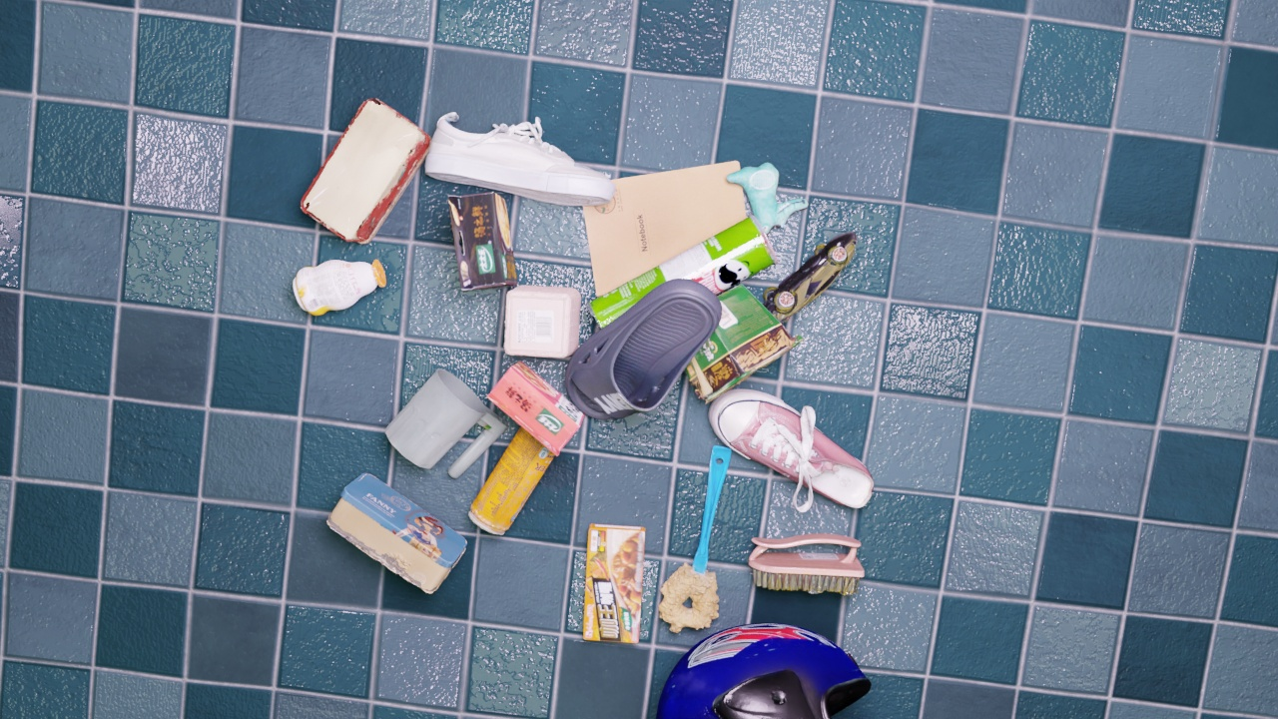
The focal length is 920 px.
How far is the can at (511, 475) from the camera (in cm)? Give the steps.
Opposite edges: (537, 440), (482, 529)
Physical size across the view ≈ 13.6 cm
Apparent size = √((537 − 482)² + (529 − 440)²) = 105 px
Distance = focal length × physical size ÷ apparent size = 920 × 13.6 ÷ 105 = 119.2 cm
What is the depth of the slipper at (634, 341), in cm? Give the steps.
Opposite edges: (581, 412), (706, 287)
Physical size across the view ≈ 21.2 cm
Apparent size = √((706 − 581)² + (412 − 287)²) = 177 px
Distance = focal length × physical size ÷ apparent size = 920 × 21.2 ÷ 177 = 110.2 cm
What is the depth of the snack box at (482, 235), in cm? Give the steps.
Opposite edges: (476, 194), (489, 288)
Physical size across the view ≈ 11.7 cm
Apparent size = √((489 − 476)² + (288 − 194)²) = 95 px
Distance = focal length × physical size ÷ apparent size = 920 × 11.7 ÷ 95 = 113.3 cm
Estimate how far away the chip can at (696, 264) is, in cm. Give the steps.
Opposite edges: (599, 325), (766, 237)
Physical size across the view ≈ 23.8 cm
Apparent size = √((766 − 599)² + (325 − 237)²) = 189 px
Distance = focal length × physical size ÷ apparent size = 920 × 23.8 ÷ 189 = 115.9 cm
